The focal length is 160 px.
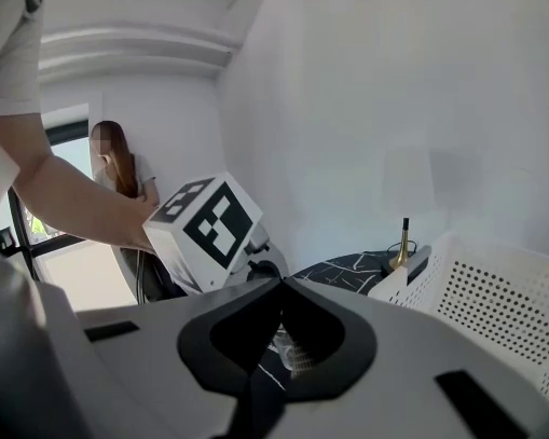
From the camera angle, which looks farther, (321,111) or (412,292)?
(321,111)

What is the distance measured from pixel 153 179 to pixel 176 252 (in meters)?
1.196

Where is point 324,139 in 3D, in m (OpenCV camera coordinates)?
(0.220, -0.354, 0.650)

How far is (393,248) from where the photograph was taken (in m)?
0.562

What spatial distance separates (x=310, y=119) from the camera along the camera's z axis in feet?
2.170

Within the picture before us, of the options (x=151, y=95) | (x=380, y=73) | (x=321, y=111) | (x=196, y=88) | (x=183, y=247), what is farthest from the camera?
(x=196, y=88)

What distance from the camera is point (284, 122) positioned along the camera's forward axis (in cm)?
78.0

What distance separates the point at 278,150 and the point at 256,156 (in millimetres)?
237

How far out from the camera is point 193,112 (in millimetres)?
1159

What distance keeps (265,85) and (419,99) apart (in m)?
0.807

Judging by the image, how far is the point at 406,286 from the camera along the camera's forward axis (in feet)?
0.619

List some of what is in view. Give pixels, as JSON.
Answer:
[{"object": "glass cup", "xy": [287, 351]}]

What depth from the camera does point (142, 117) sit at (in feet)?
3.012

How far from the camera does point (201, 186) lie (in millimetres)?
124

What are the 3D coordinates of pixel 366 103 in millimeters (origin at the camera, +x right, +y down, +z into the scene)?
(339, -426, 458)

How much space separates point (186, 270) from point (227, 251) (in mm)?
34

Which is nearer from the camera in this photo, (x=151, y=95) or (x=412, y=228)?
(x=412, y=228)

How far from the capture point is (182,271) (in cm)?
11.5
